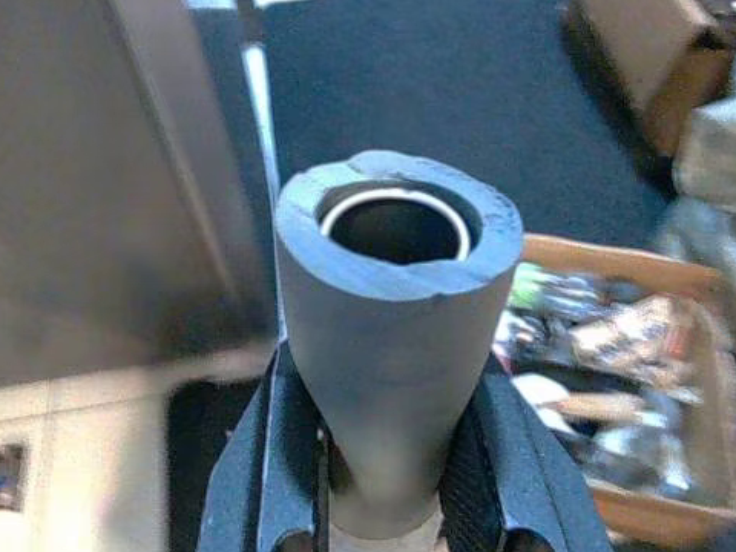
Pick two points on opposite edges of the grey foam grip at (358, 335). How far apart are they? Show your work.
Real size ~ 2.4 cm
Opposite edges: (284, 311), (478, 374)
Size in pixels = sqrt((478 - 284)**2 + (374 - 311)**2) = 204 px
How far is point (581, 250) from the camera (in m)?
0.85
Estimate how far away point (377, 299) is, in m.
0.06
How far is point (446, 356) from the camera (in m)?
0.07
